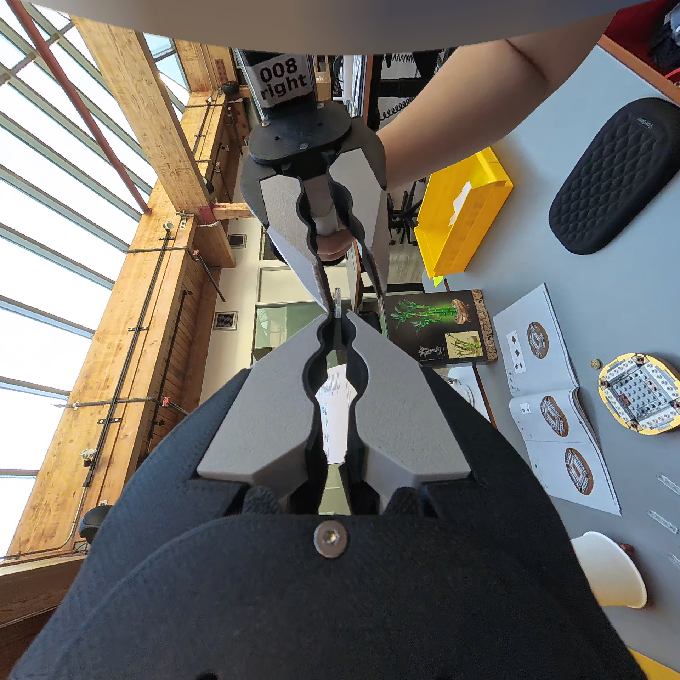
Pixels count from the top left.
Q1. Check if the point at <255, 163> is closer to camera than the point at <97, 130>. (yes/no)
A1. Yes

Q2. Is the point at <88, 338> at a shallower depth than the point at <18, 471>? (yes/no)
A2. No

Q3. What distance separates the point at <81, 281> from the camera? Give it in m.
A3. 3.82

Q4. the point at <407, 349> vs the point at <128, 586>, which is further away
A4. point at <407, 349>

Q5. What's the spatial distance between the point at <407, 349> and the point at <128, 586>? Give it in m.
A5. 0.68

